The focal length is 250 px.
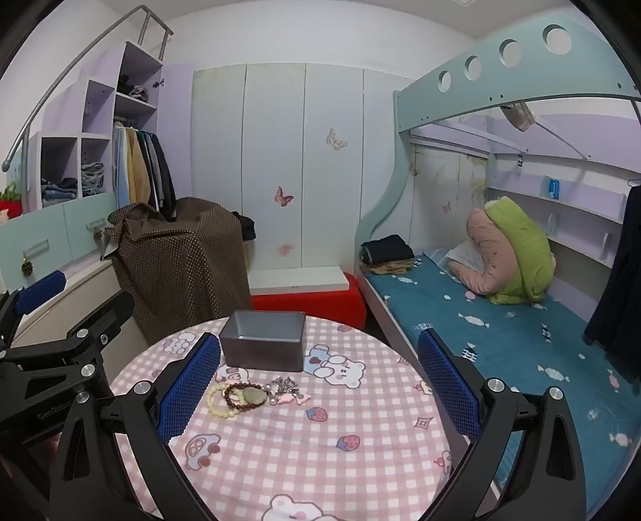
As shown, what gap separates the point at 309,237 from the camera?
1726 millimetres

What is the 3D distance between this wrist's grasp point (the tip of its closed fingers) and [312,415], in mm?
265

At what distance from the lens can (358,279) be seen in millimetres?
1706

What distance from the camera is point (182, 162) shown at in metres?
1.377

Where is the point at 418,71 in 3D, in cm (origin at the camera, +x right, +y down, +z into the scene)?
(79.4, -150.8, 135.3)

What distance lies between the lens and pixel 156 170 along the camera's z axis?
118.3cm

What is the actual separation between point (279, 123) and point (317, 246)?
2.964 feet

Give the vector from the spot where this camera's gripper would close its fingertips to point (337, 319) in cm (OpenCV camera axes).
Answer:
(13.8, 29.6, 141.0)

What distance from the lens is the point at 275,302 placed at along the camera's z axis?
57.01 inches

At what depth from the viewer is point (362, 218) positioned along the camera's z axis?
170.1cm

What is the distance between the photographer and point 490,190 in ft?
5.349

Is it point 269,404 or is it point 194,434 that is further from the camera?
point 269,404

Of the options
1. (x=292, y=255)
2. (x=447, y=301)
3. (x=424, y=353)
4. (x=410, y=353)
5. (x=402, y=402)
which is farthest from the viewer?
(x=292, y=255)

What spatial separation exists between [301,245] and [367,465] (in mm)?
1566

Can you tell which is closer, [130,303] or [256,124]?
[130,303]

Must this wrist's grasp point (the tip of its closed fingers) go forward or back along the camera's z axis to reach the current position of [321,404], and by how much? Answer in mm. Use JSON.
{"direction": "forward", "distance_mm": 212}

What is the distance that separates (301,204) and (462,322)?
4.012ft

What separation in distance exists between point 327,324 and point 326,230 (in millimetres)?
1228

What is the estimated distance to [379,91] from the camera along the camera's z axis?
1.397 metres

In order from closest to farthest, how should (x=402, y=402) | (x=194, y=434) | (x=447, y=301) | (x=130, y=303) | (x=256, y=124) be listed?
(x=130, y=303) → (x=194, y=434) → (x=402, y=402) → (x=447, y=301) → (x=256, y=124)

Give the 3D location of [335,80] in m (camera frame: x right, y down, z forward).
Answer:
(0.138, -1.277, 1.350)

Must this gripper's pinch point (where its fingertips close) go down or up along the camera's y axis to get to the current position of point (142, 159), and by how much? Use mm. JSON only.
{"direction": "up", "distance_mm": 618}

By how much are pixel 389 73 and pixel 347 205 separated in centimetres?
109.2

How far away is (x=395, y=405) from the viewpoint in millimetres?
328

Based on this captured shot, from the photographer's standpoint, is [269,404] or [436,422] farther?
[269,404]

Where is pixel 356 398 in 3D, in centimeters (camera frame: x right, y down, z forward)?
(6.4, 20.7, 34.9)

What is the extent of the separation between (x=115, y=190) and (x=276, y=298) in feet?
3.620
